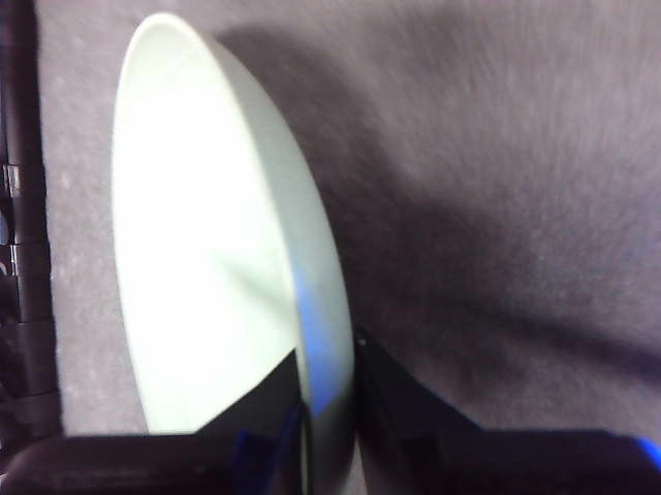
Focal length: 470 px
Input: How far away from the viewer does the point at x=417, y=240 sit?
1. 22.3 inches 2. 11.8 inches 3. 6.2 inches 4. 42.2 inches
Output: 3.
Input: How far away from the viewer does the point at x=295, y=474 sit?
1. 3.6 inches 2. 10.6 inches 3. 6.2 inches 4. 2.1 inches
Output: 1.
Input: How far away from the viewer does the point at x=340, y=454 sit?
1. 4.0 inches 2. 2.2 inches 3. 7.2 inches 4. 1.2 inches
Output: 1.
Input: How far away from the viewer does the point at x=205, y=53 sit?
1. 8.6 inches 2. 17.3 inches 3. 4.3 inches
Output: 3.
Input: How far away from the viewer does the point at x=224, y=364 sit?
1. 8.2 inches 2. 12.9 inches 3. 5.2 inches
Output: 1.
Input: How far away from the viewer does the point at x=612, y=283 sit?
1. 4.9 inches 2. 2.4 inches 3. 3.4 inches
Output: 1.
